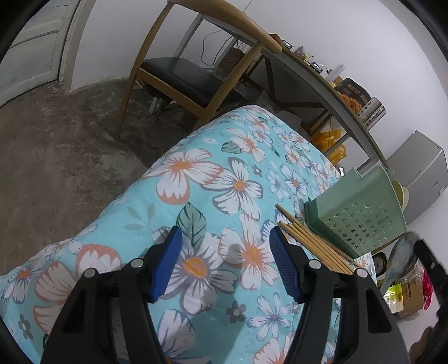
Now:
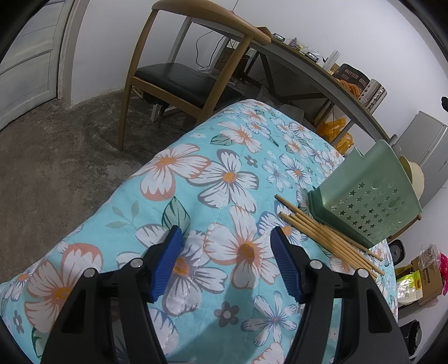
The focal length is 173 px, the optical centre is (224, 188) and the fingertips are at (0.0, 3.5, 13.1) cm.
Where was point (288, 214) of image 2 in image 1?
[286, 223]
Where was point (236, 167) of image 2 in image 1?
[244, 175]
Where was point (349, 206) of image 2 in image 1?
[341, 220]
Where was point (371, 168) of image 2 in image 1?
[366, 190]
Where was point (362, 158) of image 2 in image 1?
[359, 180]
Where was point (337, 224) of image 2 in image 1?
[329, 235]
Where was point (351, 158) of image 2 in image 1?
[349, 177]
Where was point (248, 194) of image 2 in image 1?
[254, 203]
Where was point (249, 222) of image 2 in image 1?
[254, 229]
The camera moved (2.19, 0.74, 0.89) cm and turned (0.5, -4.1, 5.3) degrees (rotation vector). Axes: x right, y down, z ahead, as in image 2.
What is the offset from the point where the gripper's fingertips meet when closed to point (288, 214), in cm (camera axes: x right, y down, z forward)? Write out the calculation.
Match in image 1: (286, 223)
Lens distortion: small
Corrected for the turn = (286, 223) rotated by (-0.5, 4.1, -5.3) degrees = (304, 219)
Parallax in x = 304 - 288 = 16 px
Pixels from centre = 304 - 224 = 80 px
Depth = (focal length · move right - pixels from centre · move ahead) / parallax = (173 · 2.19 - 80 · 0.89) / 16 = (378.87 - 71.2) / 16 = 307.67 / 16 = 19.2 cm
Right of the camera ≈ 7.5 cm
Down from the camera ≈ 3.1 cm
From the fingertips = (right, down, depth) - fingertips = (7.5, 3.1, 19.2) - (0.0, 3.5, 13.1) = (7.5, -0.4, 6.1) cm
Would the fingertips close on that exact spot? no
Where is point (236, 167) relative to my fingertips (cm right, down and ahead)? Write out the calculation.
Match in image 1: (244, 175)
Lens distortion: small
Corrected for the turn = (244, 175) rotated by (-0.5, 4.1, -5.3) degrees = (255, 174)
Parallax in x = 255 - 236 = 19 px
Pixels from centre = 255 - 224 = 31 px
Depth = (focal length · move right - pixels from centre · move ahead) / parallax = (173 · 2.19 - 31 · 0.89) / 19 = (378.87 - 27.59) / 19 = 351.28 / 19 = 18.5 cm
Right of the camera = (x - centre x) · depth / focal length = (236 - 224) · 18.5 / 173 = 1.3 cm
Down from the camera = (y - centre y) · depth / focal length = (167 - 188) · 18.5 / 173 = -2.2 cm
From the fingertips = (right, down, depth) - fingertips = (1.3, -2.2, 18.5) - (0.0, 3.5, 13.1) = (1.3, -5.7, 5.4) cm
Would the fingertips close on that exact spot? no
